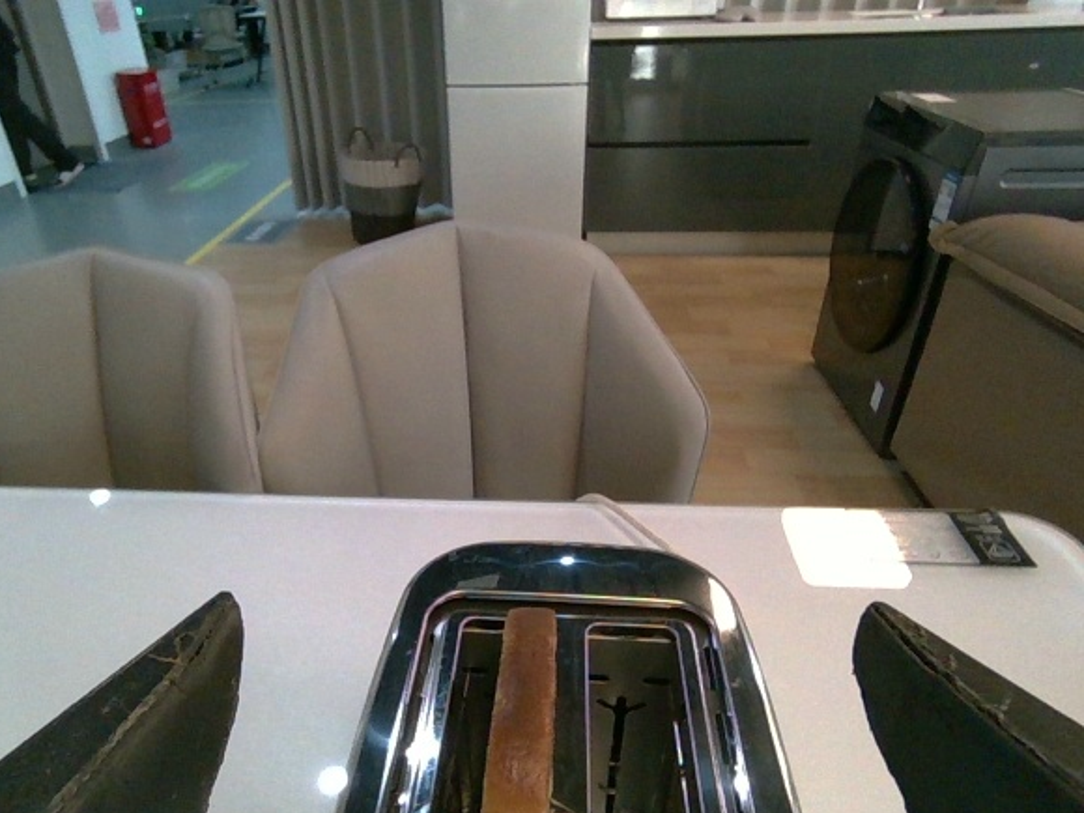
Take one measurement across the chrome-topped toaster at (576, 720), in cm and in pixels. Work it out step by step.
Real size ≈ 14.9 cm
Edges: (361, 720), (774, 720)
Size in pixels = 774 − 361 = 413 px
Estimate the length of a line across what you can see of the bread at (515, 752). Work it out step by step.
Real size ≈ 1.8 cm
Edges: (488, 750), (551, 756)
Size in pixels = √((551 − 488)² + (756 − 750)²) = 63 px
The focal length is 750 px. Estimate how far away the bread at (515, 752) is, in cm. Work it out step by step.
Depth = focal length × real size / size in pixels = 750 × 1.8 / 63 = 21.4 cm
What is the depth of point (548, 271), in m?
0.846
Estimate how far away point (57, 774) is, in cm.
6.7
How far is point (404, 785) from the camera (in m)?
0.251
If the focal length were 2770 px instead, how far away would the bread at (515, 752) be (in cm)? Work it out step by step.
Depth = focal length × real size / size in pixels = 2770 × 1.8 / 63 = 79.1 cm
